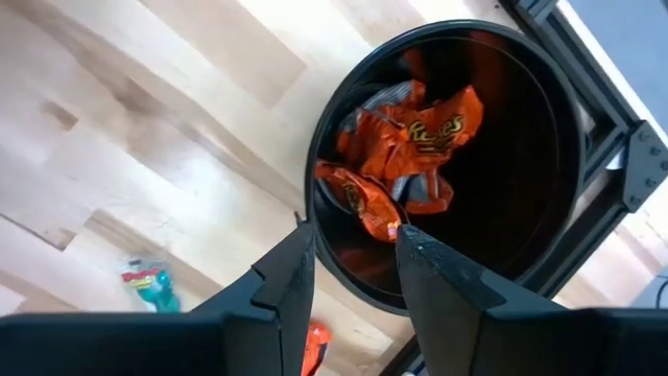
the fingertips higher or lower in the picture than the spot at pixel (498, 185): lower
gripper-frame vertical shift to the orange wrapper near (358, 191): 3 centimeters down
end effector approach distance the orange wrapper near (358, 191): 12 centimeters
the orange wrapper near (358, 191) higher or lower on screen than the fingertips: higher
